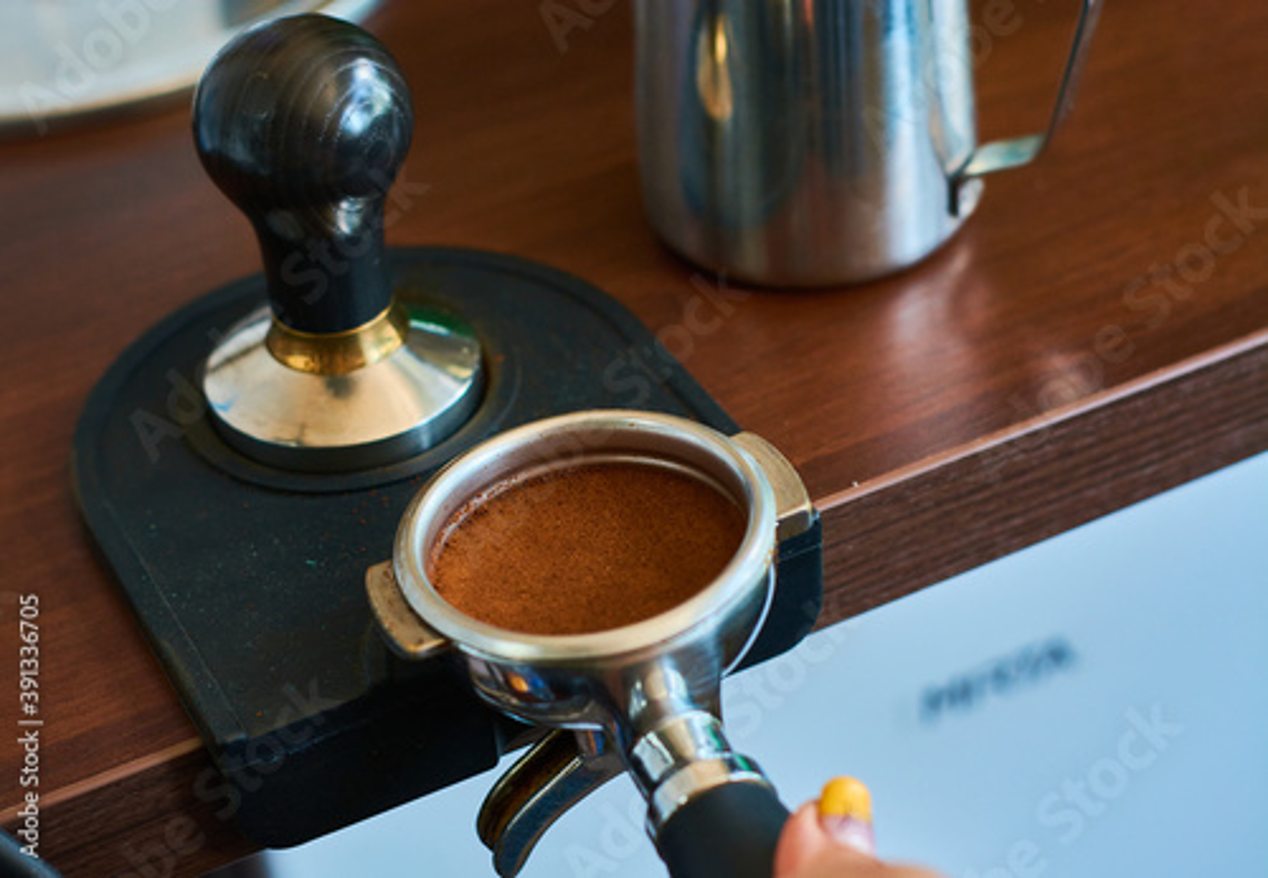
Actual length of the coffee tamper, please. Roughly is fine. 4 inches
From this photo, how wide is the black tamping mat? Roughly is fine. 5 inches
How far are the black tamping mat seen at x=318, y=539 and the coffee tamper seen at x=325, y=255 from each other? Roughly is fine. 2 inches
